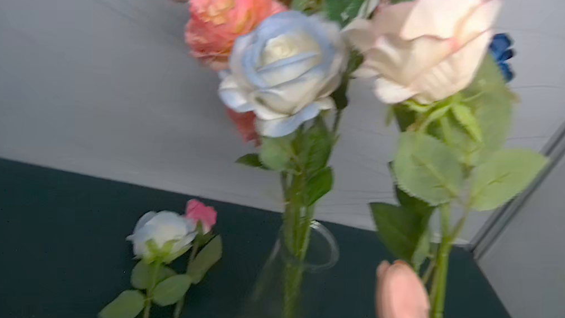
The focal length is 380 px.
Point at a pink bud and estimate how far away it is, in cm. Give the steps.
Position in the image: (401, 301)
Opposite edges: (376, 300), (428, 300)
Size in the image = 428 - 376 = 52 px
True size: about 3.3 cm
Depth = focal length * true size / size in the image = 380 * 3.3 / 52 = 24.1 cm
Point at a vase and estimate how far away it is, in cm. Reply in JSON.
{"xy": [286, 292], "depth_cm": 38.5}
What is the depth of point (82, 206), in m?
0.552
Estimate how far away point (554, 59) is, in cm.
69.1
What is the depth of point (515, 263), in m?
0.821
